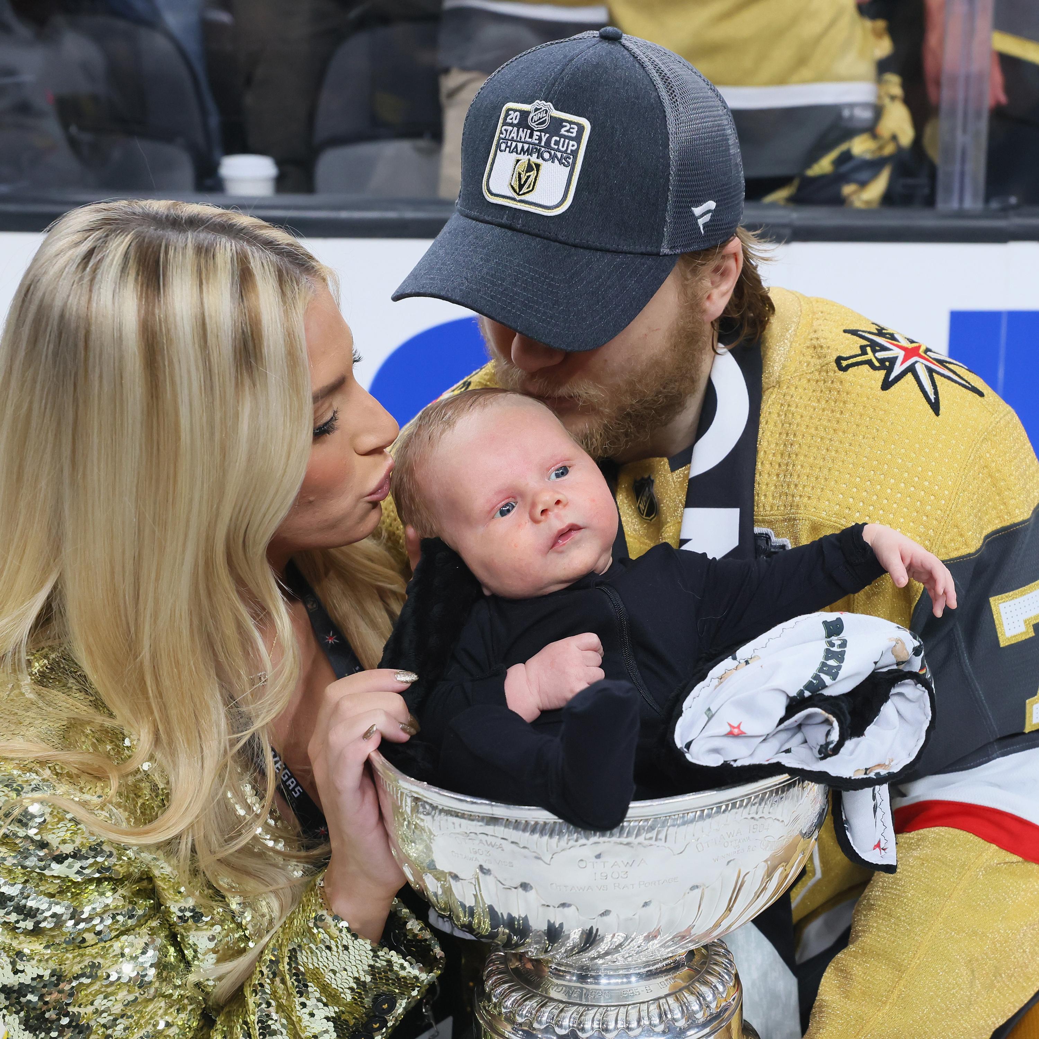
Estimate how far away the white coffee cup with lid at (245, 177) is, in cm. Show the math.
Edge pixels: (218, 172), (278, 172)
Actual size ≈ 14.5 cm
Apparent size = 278 - 218 = 60 px
Focal length ≈ 1090 px
Distance from the camera = focal length * actual size / apparent size = 1090 * 14.5 / 60 = 263.4 cm
